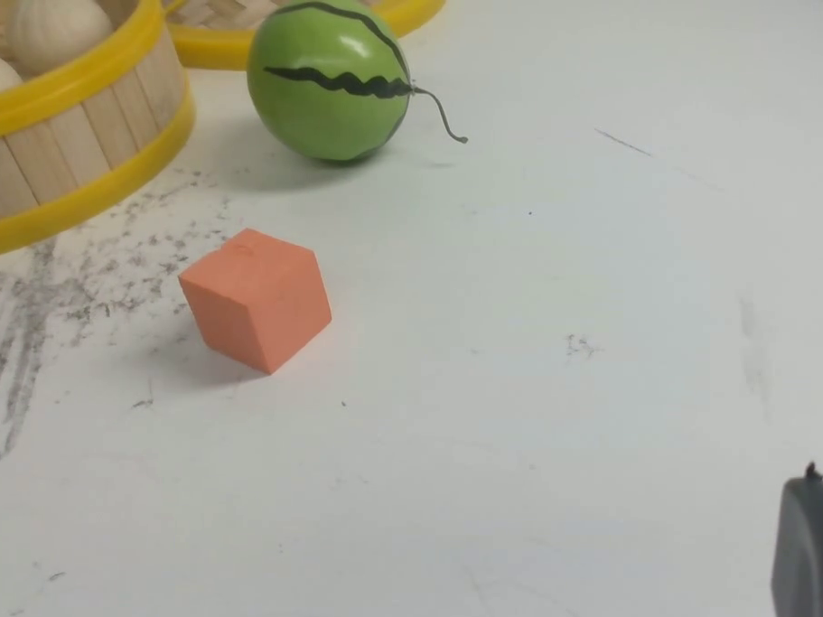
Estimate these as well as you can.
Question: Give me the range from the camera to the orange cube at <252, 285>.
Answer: ~29.6 centimeters

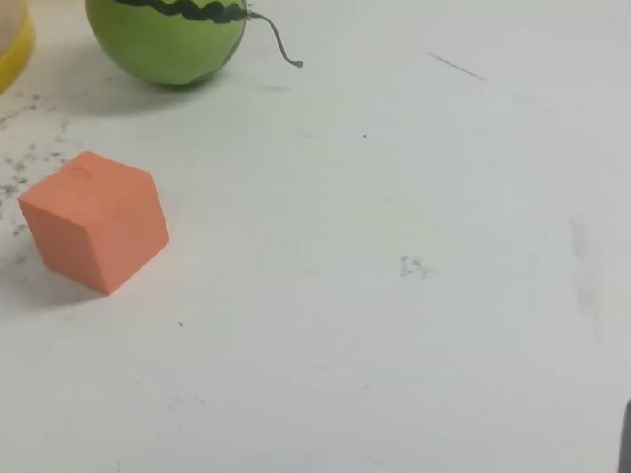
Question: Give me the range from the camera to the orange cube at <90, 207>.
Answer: ~29.6 centimeters

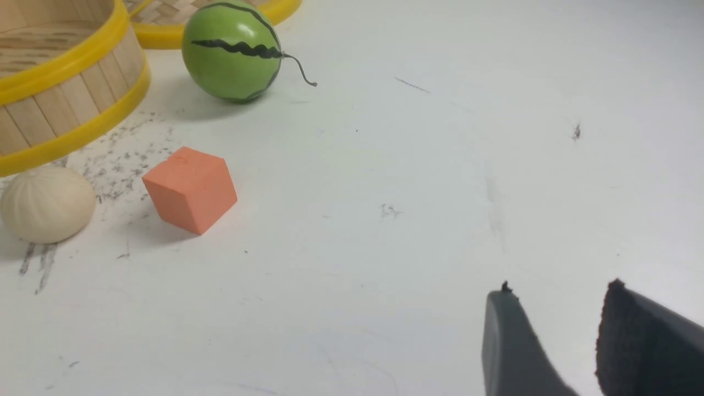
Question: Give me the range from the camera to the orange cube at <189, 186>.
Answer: ~29.2 centimeters

